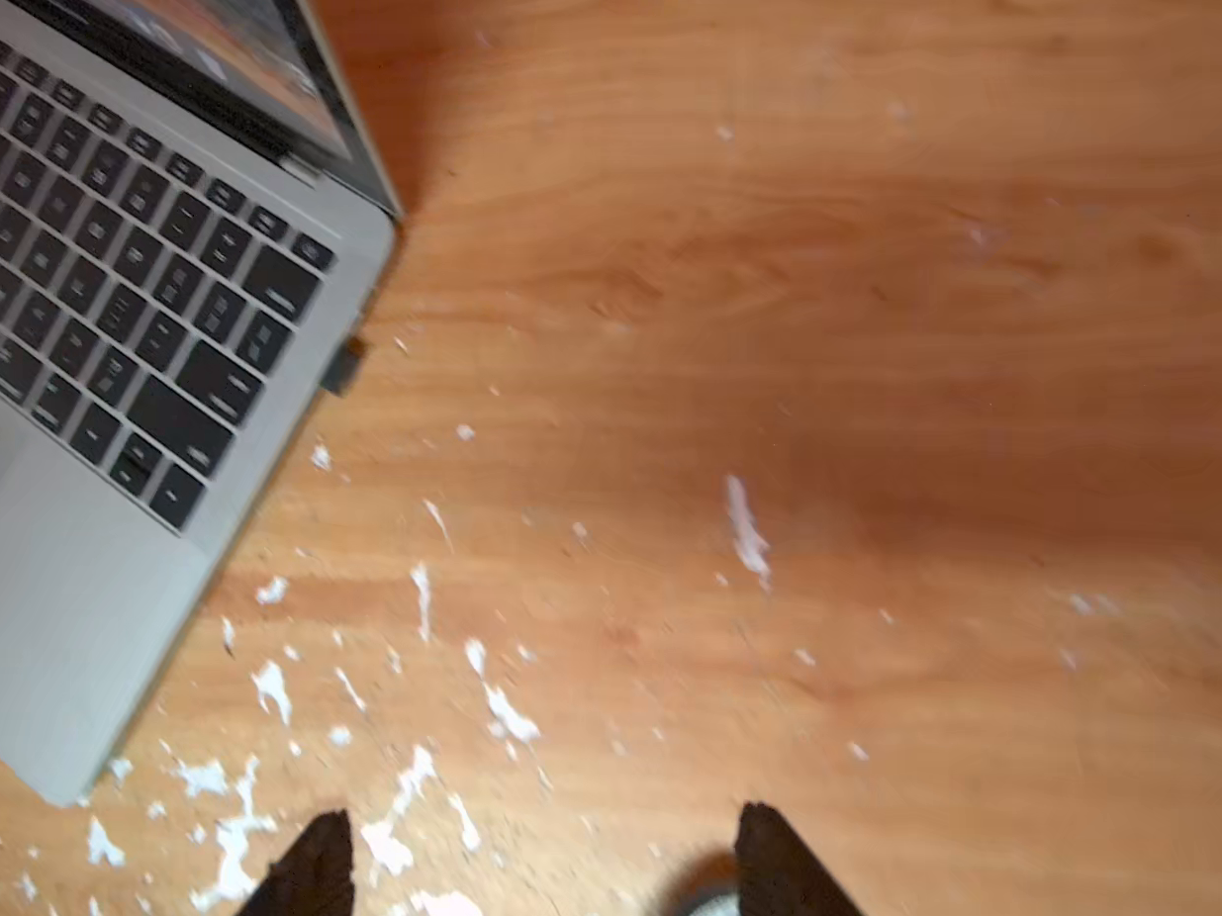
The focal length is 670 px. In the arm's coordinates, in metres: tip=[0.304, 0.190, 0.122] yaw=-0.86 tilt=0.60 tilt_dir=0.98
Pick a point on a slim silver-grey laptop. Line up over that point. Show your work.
Slim silver-grey laptop: pixel (11, 208)
Spot straight below the gripper: (618, 690)
Offset right in the picture ≈ -0.219 m
Offset up in the picture ≈ 0.154 m
Picture right, in the arm's axes = (cos(yaw), sin(yaw)) = (cos(-0.86), sin(-0.86)) = (0.652, -0.758)
Picture up, in the arm's axes = (-sin(yaw), cos(yaw)) = (0.758, 0.652)
Move = offset right × picture right + offset up × picture up = -0.219 × (0.652, -0.758) + 0.154 × (0.758, 0.652) = (-0.026, 0.266) m
New position = tip + move = (0.304, 0.190) + (-0.026, 0.266) = (0.278, 0.456) m
Length of the move = √((-0.026)² + 0.266²) = 0.267 m
Lined up already (within 0.02 m)? 0.267 ≥ 0.02, so no
